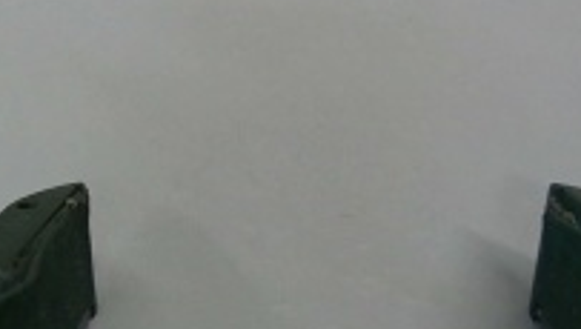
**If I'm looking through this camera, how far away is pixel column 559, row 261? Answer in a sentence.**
The range from the camera to pixel column 559, row 261 is 8.7 cm.

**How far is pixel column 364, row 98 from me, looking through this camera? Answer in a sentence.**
The depth of pixel column 364, row 98 is 13.0 cm.

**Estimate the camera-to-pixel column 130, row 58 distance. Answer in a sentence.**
Seen from the camera, pixel column 130, row 58 lies at a depth of 13.2 cm.

